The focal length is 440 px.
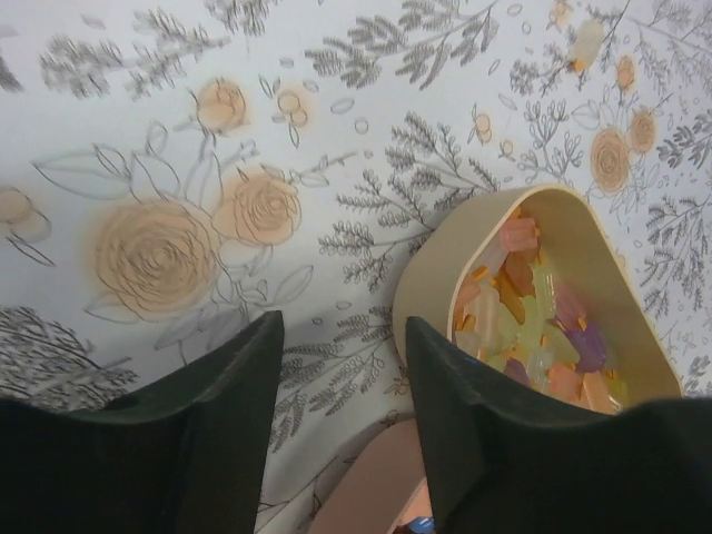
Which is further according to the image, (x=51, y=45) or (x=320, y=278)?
(x=320, y=278)

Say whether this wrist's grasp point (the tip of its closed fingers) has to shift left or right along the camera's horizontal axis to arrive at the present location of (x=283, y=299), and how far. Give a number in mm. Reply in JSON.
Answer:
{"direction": "left", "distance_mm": 23}

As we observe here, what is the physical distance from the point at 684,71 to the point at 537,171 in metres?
0.17

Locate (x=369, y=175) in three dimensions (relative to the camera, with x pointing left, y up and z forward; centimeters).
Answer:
(-1.0, 4.0, 18.4)

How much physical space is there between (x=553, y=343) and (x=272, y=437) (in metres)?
0.14

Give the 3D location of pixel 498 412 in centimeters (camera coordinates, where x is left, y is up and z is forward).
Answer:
(-2.3, -2.2, 6.7)

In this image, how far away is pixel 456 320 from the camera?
18.4cm

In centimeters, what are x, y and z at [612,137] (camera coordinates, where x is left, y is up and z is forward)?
(-16.2, 8.2, 26.4)

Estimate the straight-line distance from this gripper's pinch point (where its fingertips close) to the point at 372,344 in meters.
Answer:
0.04

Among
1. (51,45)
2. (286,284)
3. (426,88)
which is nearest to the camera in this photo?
(51,45)

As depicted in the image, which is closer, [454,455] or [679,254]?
[454,455]

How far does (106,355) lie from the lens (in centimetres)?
14.1

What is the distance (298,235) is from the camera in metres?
0.17

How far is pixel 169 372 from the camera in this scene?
0.494ft

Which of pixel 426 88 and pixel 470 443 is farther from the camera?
pixel 426 88

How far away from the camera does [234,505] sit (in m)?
0.09

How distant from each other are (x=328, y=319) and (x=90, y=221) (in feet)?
0.30

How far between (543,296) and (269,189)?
14.5 cm

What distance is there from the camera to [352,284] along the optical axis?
7.21 inches

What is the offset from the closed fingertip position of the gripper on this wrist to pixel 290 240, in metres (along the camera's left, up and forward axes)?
(0.020, 0.030, 0.020)

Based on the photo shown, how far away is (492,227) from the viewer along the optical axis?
6.39 inches

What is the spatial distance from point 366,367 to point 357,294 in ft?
0.11

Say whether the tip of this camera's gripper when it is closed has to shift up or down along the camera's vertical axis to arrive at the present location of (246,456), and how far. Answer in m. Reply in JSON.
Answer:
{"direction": "down", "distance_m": 0.024}

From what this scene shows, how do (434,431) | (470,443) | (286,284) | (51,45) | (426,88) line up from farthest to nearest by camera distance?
(426,88) → (286,284) → (51,45) → (434,431) → (470,443)

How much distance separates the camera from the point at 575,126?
0.809ft

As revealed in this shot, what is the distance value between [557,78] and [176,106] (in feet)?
0.66

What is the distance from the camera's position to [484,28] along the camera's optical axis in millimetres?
210
